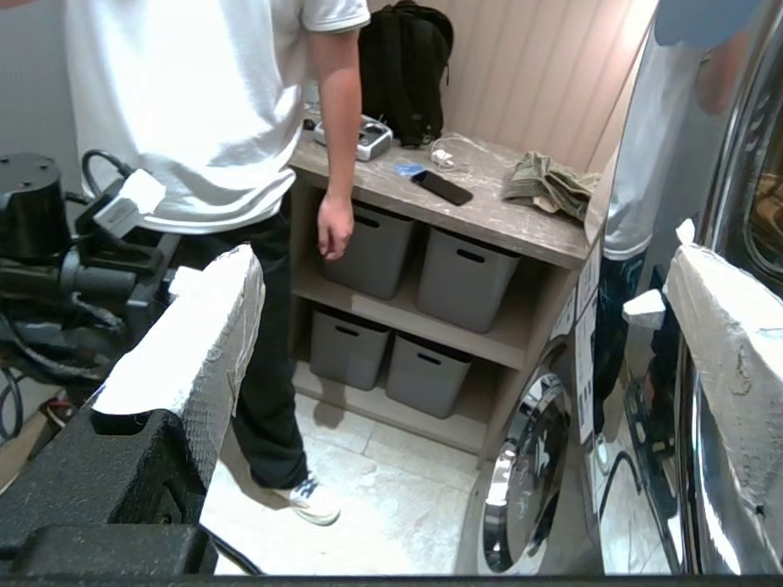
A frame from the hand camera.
In reality, the small gray box at (429,365) is 0.23 meters wide.
From where the picture was taken, the small gray box at (429,365) is about 1.71 meters away.
The camera is separated from the white shirt at (188,52) by 0.76 meters.
From where the picture was taken, the phone at (424,178) is about 1.39 meters away.
Measured in 3D, the distance from the phone at (424,178) to the white shirt at (188,52) is 0.72 meters.
